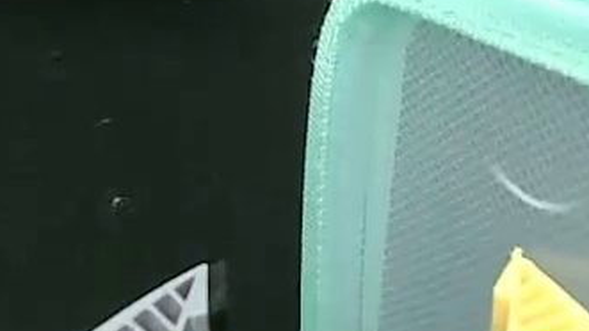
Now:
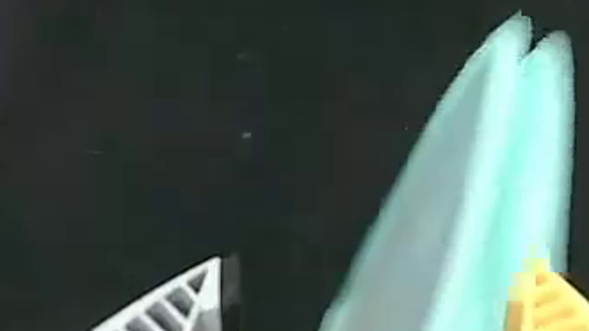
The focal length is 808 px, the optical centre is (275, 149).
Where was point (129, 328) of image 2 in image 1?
on the gripper
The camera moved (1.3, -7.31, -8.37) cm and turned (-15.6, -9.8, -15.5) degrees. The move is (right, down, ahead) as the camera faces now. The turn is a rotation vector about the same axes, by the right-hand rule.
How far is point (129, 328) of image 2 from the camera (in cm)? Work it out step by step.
Same point in image 1: it moves with the camera, so can't triangulate
Depth ≈ 11.4 cm
